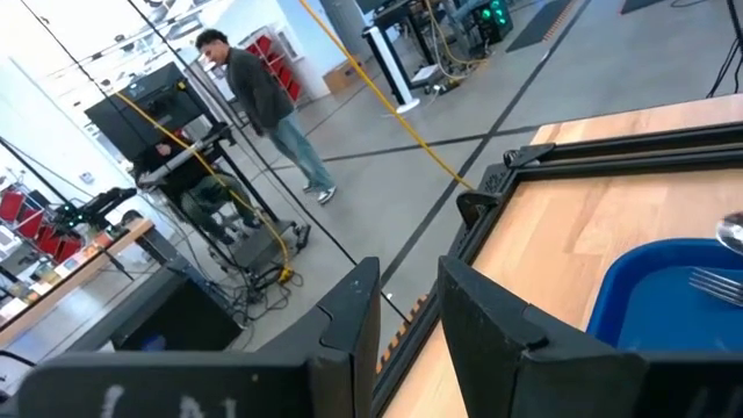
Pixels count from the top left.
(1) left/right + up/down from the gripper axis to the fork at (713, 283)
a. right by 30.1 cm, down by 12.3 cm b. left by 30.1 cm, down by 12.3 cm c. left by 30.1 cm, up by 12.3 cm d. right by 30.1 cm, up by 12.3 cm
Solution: a.
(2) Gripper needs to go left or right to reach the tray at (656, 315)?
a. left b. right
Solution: b.
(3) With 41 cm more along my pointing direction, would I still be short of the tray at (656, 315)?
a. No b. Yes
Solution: a.
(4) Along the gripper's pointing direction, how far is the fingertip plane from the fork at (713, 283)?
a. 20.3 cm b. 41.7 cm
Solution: a.
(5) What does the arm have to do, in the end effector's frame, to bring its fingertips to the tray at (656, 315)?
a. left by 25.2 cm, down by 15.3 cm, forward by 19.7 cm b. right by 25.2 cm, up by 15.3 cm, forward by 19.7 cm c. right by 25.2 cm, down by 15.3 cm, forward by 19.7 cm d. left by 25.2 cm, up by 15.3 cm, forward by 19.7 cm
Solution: c.
